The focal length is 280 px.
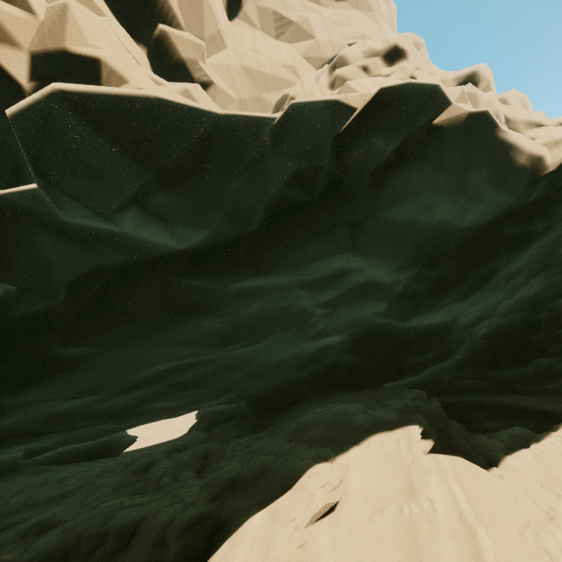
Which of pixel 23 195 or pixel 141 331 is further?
pixel 141 331

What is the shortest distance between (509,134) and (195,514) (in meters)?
9.44

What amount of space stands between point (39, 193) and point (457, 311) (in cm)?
1070

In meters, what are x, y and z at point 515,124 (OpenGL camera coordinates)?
(5.63, 3.76, -6.73)

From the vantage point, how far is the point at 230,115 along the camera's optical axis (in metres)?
3.34

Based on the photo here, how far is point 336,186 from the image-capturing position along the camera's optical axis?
14.2ft

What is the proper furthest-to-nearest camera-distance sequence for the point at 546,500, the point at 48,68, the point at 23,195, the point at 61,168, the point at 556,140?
the point at 48,68, the point at 556,140, the point at 546,500, the point at 23,195, the point at 61,168

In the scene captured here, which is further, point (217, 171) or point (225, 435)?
point (225, 435)

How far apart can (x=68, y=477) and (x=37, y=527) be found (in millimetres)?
4194

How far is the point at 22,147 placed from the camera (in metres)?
2.56

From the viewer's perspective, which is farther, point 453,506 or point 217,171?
point 453,506

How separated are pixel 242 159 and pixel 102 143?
64.8 inches

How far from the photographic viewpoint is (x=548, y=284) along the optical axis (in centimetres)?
958

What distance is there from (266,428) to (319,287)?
737 centimetres

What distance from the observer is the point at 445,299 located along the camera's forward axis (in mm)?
8031

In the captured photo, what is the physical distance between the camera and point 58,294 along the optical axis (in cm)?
425

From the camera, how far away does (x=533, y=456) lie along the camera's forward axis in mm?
6758

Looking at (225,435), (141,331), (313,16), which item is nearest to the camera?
(141,331)

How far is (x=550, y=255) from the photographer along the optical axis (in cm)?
832

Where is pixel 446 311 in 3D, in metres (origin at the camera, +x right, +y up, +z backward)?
(5.32, -0.97, -9.02)

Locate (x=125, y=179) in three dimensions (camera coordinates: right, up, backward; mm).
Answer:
(-1756, 1143, -3166)

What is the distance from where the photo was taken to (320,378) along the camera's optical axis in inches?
463

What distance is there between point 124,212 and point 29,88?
26.4 ft
